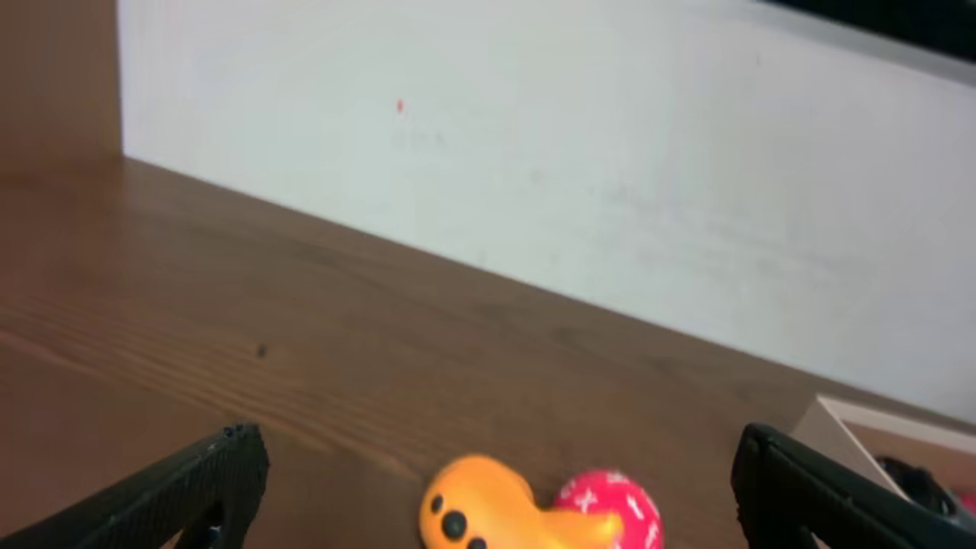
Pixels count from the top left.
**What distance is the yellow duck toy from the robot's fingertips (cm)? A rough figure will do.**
approx. 17 cm

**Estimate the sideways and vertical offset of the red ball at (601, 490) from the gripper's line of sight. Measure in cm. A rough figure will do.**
6 cm to the right and 16 cm down

